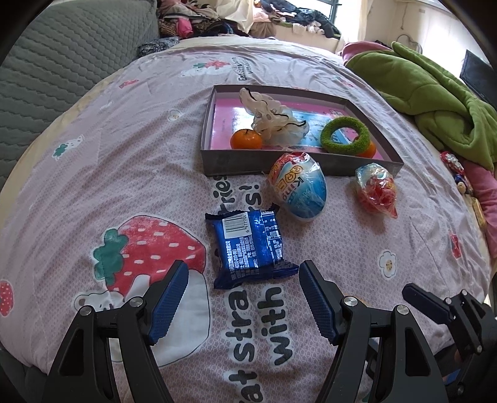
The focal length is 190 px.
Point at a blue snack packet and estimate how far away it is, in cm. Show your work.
Pixel: (249, 237)
Endpoints: (247, 211), (256, 280)
Apparent span = √((256 - 247)² + (280 - 211)²) = 70 px
Actual span ≈ 5.7 cm
Distance = focal length · actual span / apparent span = 190 · 5.7 / 70 = 15.5 cm
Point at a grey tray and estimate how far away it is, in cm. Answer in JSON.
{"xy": [220, 162], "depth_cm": 20.8}
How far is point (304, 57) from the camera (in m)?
0.61
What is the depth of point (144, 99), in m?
0.33
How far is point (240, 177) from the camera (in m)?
0.22
